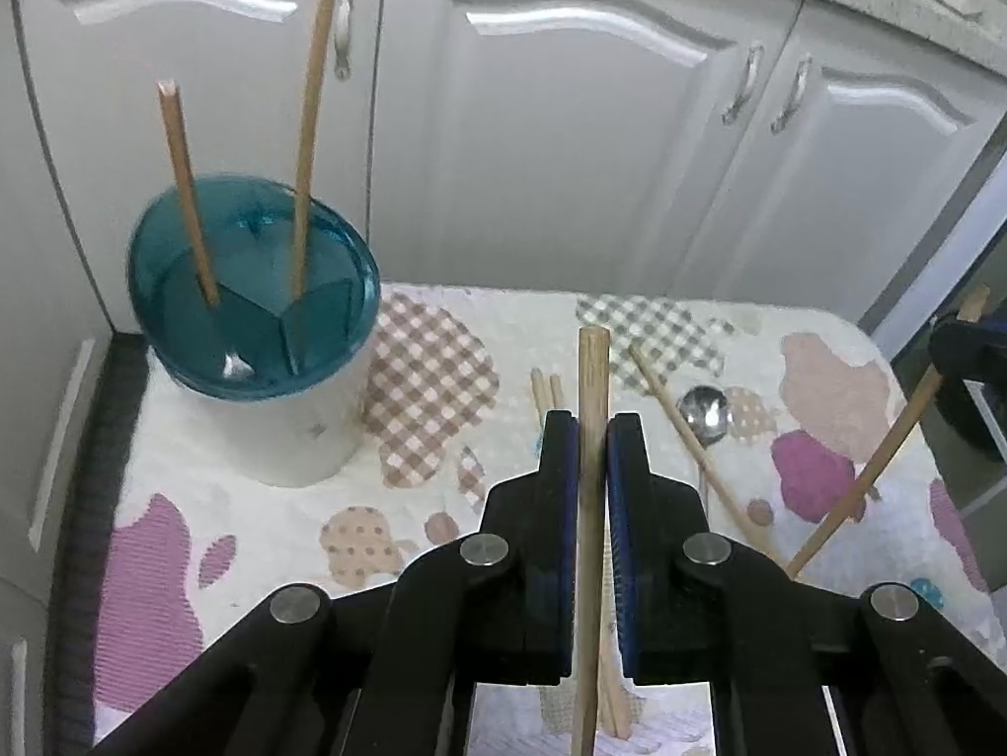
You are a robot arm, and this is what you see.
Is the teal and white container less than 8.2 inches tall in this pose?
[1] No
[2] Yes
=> [2] Yes
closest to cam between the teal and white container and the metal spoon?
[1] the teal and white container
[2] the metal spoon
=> [1] the teal and white container
